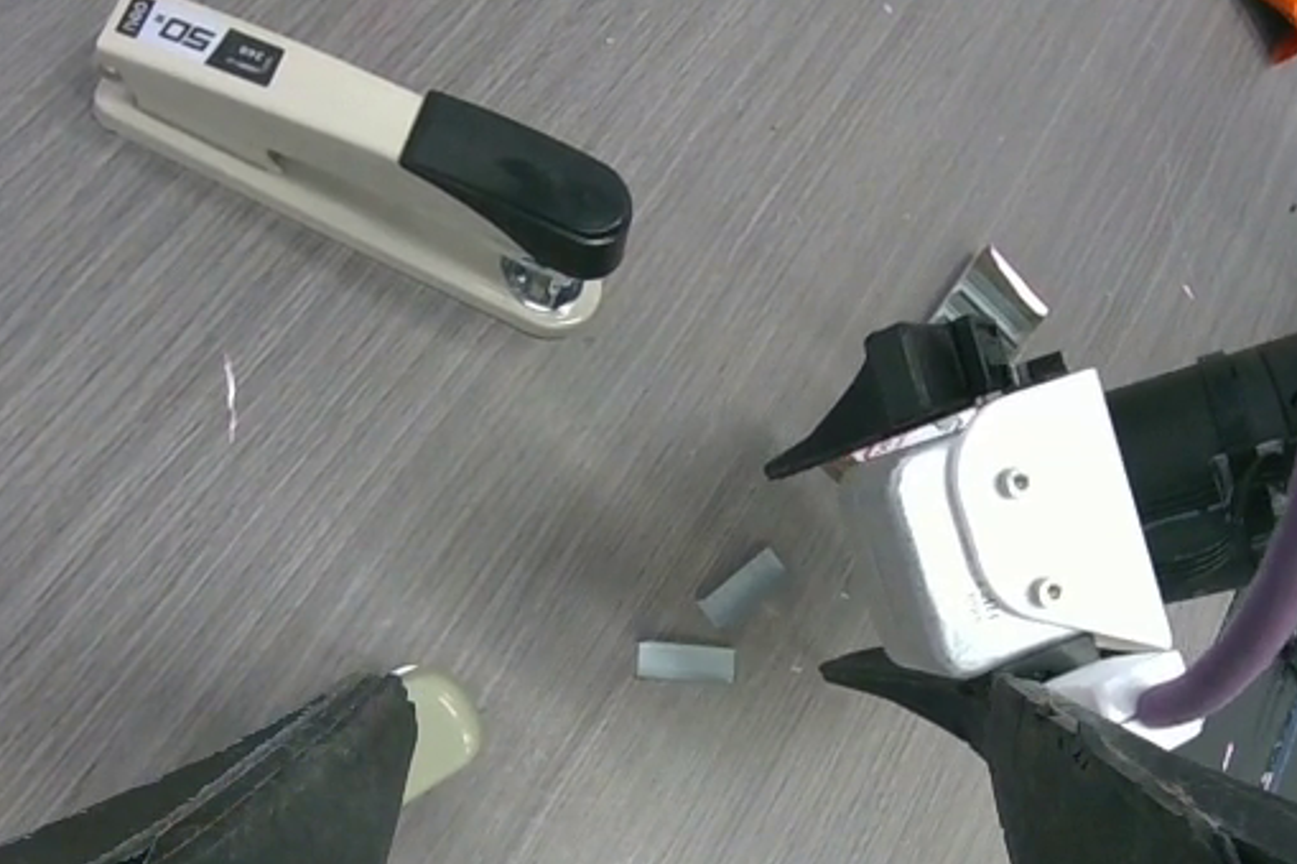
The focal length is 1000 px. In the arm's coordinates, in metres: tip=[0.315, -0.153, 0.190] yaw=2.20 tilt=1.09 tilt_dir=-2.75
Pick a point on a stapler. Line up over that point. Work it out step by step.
Stapler: pixel (434, 184)
Where the gripper would land: (467, 719)
Offset right in the picture ≈ -0.025 m
Offset up in the picture ≈ 0.143 m
Picture right, in the arm's axes = (cos(yaw), sin(yaw)) = (cos(2.20), sin(2.20)) = (-0.589, 0.808)
Picture up, in the arm's axes = (-sin(yaw), cos(yaw)) = (-0.808, -0.589)
Move = offset right × picture right + offset up × picture up = -0.025 × (-0.589, 0.808) + 0.143 × (-0.808, -0.589) = (-0.101, -0.104) m
New position = tip + move = (0.315, -0.153) + (-0.101, -0.104) = (0.214, -0.257) m
Distance to move = √((-0.101)² + (-0.104)²) = 0.145 m
Lined up before the move (within 0.02 m)? 0.145 ≥ 0.02, so no
